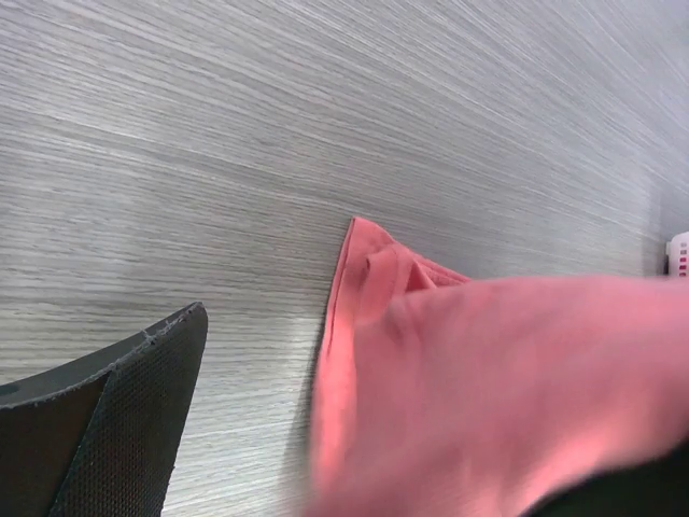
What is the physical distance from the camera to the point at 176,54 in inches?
7.37

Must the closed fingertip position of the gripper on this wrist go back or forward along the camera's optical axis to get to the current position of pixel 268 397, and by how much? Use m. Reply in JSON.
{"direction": "forward", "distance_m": 0.061}

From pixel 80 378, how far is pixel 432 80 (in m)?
0.280

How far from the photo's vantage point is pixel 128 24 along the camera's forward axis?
0.576 ft

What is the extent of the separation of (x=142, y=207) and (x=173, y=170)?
2.1cm

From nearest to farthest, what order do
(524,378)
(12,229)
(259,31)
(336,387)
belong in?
1. (524,378)
2. (12,229)
3. (259,31)
4. (336,387)

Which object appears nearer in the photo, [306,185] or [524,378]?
[524,378]

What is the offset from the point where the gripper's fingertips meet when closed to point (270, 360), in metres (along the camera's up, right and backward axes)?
(-0.032, -0.034, -0.063)

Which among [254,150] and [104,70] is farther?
[254,150]

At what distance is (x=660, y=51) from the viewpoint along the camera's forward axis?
0.585 m

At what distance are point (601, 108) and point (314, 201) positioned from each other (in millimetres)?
400

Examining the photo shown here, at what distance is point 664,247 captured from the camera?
0.573 m

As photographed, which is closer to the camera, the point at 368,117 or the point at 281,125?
the point at 281,125

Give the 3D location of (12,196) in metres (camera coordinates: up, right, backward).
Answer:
(0.023, -0.120, -0.151)

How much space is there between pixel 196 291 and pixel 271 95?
0.106m

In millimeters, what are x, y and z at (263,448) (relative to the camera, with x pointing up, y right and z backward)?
(-93, -41, -208)

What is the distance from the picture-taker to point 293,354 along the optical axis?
0.220 meters

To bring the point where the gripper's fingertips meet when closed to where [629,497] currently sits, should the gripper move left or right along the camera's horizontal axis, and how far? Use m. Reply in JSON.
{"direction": "right", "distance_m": 0.049}

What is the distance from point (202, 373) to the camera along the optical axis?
19.1cm

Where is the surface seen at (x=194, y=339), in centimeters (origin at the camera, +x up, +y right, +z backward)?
(-2.5, -4.8, -13.4)

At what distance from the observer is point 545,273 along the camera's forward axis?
37.7 centimetres

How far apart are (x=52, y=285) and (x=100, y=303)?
0.018 metres

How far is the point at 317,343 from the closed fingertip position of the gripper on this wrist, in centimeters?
8.5

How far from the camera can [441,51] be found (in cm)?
29.9

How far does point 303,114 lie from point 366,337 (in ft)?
0.436

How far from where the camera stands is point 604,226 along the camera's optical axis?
1.494 ft

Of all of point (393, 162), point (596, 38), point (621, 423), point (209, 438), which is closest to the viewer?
point (621, 423)
